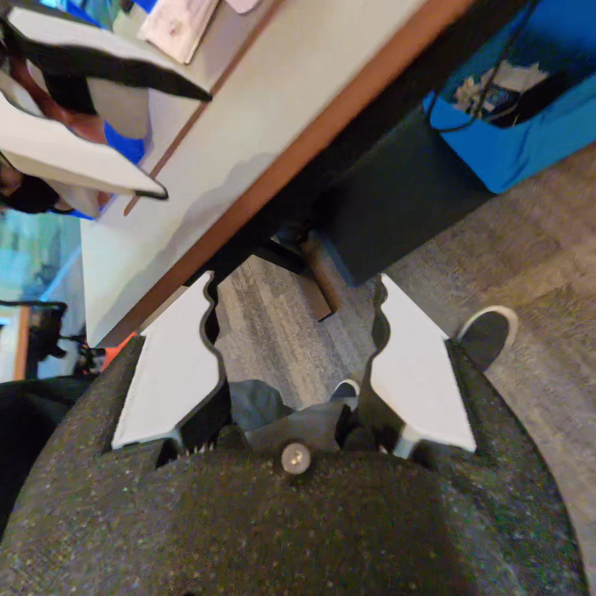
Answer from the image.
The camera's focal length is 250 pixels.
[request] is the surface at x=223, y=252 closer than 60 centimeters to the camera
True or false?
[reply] true
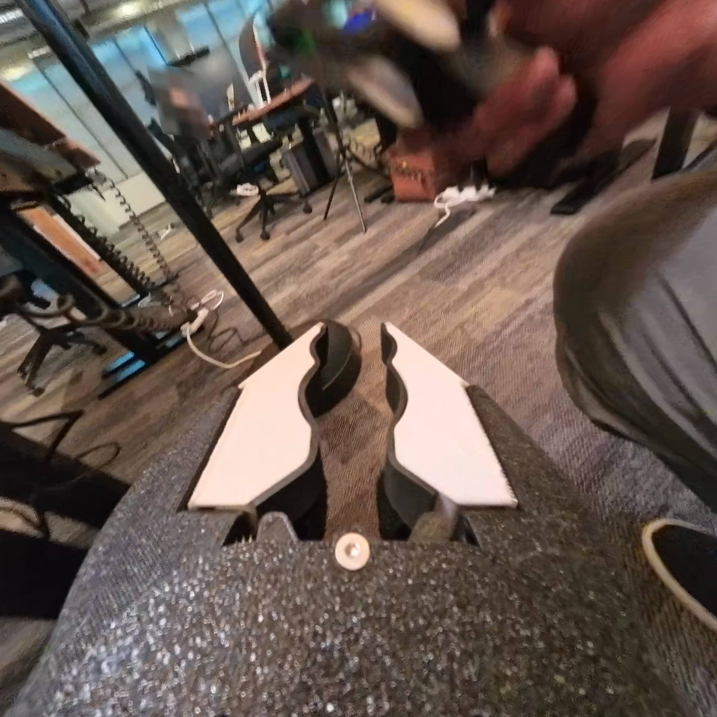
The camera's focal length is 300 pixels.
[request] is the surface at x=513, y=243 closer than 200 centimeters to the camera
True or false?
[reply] true
